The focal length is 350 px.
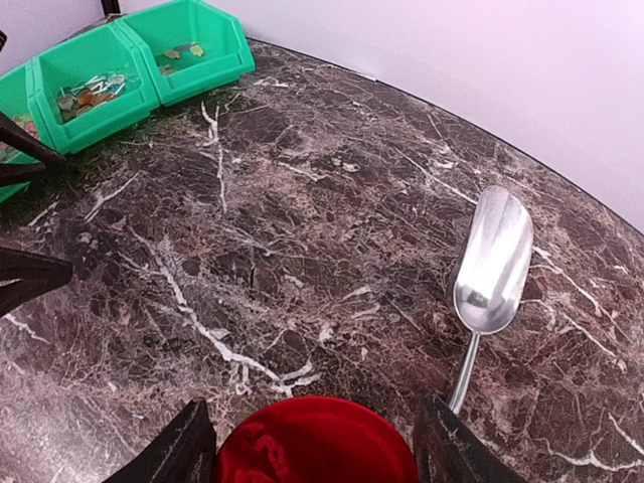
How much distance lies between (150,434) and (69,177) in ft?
0.878

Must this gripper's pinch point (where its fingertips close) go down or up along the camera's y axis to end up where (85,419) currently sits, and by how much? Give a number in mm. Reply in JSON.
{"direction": "down", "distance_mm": 73}

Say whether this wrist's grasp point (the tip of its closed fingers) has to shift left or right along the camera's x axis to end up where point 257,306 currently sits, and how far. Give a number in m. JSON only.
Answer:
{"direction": "left", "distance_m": 0.041}

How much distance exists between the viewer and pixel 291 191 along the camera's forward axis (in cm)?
30.5

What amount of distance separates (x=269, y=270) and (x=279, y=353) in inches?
2.57

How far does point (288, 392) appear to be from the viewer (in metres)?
0.214

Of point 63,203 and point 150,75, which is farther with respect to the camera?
point 150,75

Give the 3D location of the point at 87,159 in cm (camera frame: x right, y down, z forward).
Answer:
(-24.4, -8.9, 31.2)

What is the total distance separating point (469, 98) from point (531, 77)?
3.61 inches

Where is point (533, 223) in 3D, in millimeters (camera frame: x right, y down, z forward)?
(233, -19, 312)

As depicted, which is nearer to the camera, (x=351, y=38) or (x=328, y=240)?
(x=328, y=240)

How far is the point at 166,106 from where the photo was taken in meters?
0.335

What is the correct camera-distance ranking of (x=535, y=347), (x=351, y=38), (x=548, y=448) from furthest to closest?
1. (x=351, y=38)
2. (x=535, y=347)
3. (x=548, y=448)

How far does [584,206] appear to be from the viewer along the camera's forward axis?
0.337 meters

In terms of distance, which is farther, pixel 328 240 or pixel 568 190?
pixel 568 190

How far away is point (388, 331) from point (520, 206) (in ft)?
0.469

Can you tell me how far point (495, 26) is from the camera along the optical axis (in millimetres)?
307

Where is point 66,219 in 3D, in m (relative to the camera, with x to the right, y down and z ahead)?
(-0.233, -0.021, 0.270)

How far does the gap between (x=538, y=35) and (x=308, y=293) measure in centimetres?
37.6

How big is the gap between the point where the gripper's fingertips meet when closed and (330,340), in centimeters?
14.5

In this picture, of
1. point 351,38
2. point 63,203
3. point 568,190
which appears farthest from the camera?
point 351,38

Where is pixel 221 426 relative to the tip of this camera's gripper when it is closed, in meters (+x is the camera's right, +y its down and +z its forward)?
(-0.059, 0.068, 0.104)

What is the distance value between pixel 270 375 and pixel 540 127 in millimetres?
427

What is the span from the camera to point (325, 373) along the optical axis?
0.733 ft

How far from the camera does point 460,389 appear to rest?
20.4 cm

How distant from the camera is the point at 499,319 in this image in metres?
0.221

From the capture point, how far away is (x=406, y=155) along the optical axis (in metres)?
0.344
